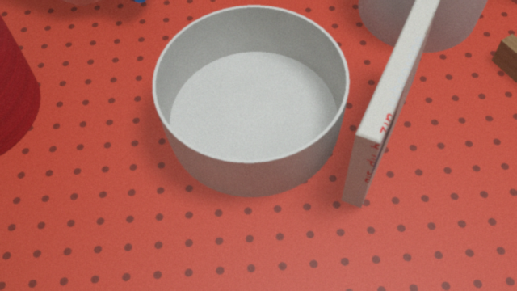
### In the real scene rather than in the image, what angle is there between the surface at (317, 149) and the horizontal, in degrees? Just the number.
89

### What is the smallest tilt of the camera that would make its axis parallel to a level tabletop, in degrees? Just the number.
59

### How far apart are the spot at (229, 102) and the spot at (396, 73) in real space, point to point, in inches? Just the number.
4.1

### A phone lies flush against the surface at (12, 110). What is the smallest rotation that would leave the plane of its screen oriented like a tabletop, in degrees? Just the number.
88

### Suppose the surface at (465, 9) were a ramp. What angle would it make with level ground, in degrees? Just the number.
89

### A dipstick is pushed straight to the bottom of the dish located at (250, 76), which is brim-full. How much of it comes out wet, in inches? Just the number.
1.4

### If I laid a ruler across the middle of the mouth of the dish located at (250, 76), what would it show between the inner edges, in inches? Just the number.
3.7

